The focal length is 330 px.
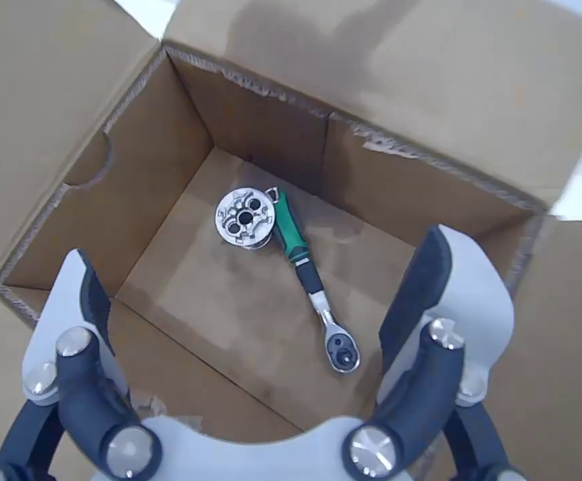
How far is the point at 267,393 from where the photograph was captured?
0.34 m

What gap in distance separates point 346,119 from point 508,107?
10.1cm

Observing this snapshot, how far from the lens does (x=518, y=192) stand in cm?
20.4

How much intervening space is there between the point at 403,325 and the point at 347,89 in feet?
0.58

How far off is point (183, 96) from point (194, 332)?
244mm

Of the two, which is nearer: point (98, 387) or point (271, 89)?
point (98, 387)

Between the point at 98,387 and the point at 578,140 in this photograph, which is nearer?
the point at 98,387

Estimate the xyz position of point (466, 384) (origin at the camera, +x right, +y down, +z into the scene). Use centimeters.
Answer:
(4.1, 3.4, 8.1)

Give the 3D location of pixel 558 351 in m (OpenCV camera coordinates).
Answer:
(0.132, 0.055, 0.167)

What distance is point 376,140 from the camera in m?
0.22

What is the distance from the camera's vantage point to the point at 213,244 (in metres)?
0.37

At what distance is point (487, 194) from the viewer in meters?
0.21

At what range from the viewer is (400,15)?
20.9 cm

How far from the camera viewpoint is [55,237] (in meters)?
0.24

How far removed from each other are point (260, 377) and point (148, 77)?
29.9 centimetres

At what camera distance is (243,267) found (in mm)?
366

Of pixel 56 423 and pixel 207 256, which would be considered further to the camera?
pixel 207 256

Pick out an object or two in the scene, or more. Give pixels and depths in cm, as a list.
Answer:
- green-handled ratchet (311, 277): 33.5 cm
